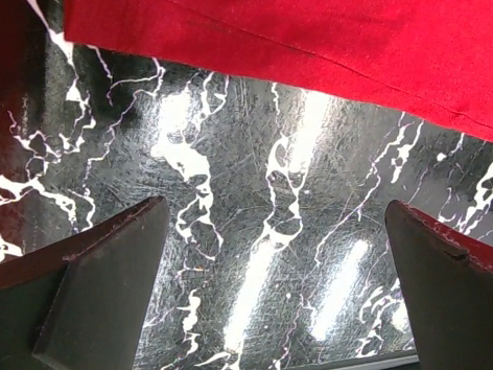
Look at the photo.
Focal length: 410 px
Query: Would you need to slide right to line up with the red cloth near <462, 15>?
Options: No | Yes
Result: Yes
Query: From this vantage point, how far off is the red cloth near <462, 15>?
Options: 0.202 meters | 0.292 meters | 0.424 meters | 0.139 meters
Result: 0.202 meters
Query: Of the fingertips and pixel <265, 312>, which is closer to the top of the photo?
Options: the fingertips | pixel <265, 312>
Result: the fingertips
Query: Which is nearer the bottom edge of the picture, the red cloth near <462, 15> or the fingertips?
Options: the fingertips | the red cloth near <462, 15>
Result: the fingertips
